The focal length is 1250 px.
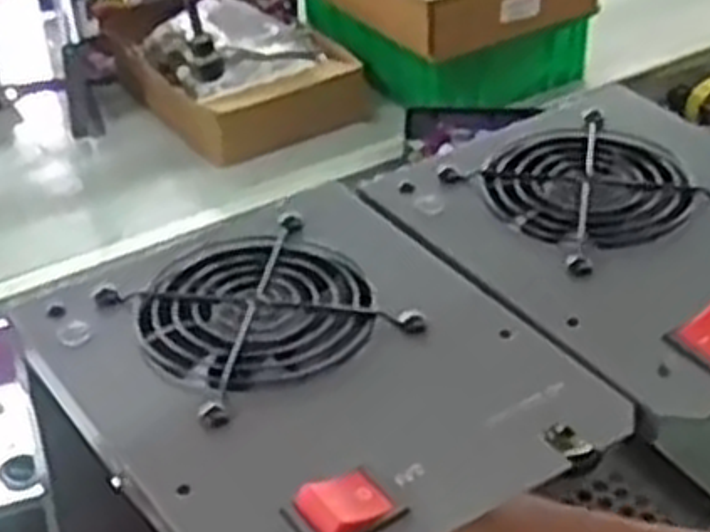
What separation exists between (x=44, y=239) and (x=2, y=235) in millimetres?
29

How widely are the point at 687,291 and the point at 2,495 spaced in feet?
1.13

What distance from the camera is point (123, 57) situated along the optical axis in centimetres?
109.0

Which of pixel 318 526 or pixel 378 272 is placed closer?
pixel 318 526

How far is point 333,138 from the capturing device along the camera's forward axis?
101.4 centimetres

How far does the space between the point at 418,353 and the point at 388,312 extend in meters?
0.02

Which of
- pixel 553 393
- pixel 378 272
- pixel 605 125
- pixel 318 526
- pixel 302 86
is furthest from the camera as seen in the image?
pixel 302 86

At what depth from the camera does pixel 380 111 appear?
3.388ft

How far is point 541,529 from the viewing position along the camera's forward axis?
0.48 meters

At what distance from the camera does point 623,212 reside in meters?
0.50

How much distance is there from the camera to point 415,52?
961 mm

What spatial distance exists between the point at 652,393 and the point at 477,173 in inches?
5.71

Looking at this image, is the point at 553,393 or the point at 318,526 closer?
the point at 318,526

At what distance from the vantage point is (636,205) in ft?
1.65

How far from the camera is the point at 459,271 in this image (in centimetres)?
47.4

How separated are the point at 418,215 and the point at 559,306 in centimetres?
7.9

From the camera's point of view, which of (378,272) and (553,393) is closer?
(553,393)

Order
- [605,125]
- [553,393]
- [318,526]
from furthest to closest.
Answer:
[605,125], [553,393], [318,526]

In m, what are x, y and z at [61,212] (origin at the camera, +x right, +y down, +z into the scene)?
(-0.216, -0.040, 0.921)

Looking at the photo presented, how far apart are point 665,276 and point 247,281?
156 millimetres

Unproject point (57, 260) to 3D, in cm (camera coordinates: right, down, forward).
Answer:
(-21.2, -0.4, 89.4)

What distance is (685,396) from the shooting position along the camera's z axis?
0.41 m

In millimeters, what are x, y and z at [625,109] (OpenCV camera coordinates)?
(122, -70, 561)
